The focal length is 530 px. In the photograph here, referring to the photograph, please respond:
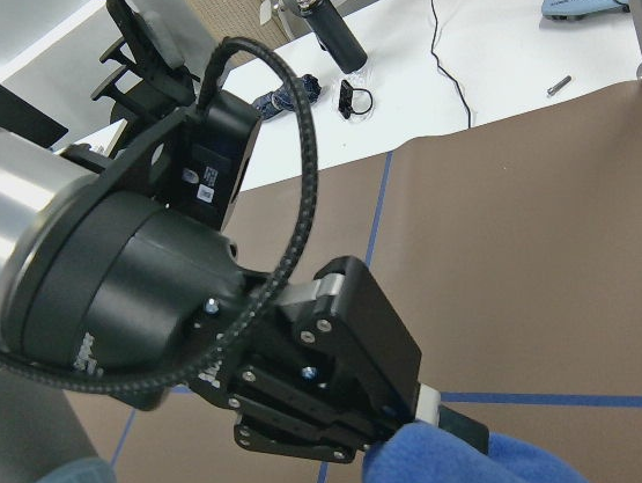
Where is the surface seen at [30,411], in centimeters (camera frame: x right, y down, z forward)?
(-16.1, 9.4, 30.0)

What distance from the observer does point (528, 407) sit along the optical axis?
1.729ft

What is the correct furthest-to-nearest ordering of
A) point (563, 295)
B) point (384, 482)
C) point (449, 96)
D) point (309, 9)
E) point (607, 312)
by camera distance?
point (309, 9)
point (449, 96)
point (563, 295)
point (607, 312)
point (384, 482)

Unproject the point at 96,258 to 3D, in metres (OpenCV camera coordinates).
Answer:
(-0.084, 0.006, 0.203)

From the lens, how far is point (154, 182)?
262 millimetres

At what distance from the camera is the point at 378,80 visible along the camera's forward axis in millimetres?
1213

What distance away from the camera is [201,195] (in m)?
0.288

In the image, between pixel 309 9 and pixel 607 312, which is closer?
pixel 607 312

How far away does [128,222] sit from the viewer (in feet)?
0.695

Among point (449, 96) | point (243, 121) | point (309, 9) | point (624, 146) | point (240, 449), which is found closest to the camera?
point (243, 121)

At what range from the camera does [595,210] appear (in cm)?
59.7

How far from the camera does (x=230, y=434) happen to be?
74.1 cm

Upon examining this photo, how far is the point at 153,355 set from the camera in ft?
0.657

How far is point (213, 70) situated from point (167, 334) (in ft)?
0.404

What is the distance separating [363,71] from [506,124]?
1.965ft

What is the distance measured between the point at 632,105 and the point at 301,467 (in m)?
0.593

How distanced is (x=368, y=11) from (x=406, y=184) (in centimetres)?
81.6

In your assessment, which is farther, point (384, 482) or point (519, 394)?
point (519, 394)

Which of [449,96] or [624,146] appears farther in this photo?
[449,96]

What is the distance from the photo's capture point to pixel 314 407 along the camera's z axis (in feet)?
0.723

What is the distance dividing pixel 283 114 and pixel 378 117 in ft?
1.113

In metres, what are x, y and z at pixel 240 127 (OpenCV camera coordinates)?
(-0.040, -0.056, 0.266)

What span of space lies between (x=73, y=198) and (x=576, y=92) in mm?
846
